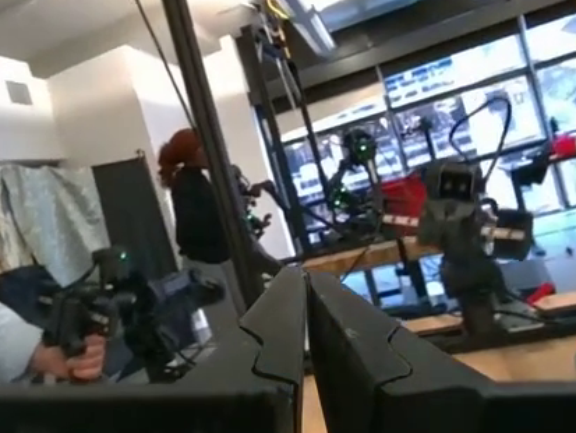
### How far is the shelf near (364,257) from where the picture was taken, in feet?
6.2

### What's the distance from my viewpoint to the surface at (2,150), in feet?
11.9

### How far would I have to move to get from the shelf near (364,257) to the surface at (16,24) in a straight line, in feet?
11.2

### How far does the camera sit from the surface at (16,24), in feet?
11.5

